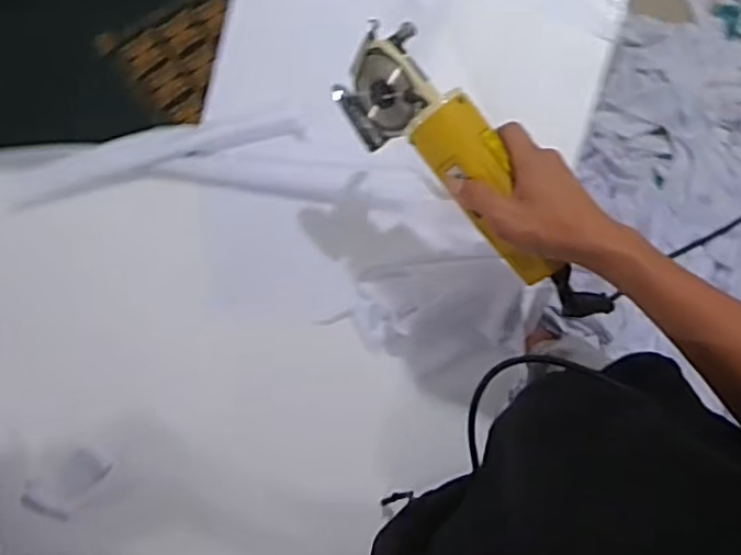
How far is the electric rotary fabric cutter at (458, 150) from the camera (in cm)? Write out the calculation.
Opposite edges: (368, 19), (599, 313)
Physical size across the view ≈ 31.5 cm
Apparent size = sqrt((599 - 368)^2 + (313 - 19)^2) = 374 px
Focal length ≈ 700 px
Depth = focal length * physical size / apparent size = 700 * 31.5 / 374 = 59.0 cm
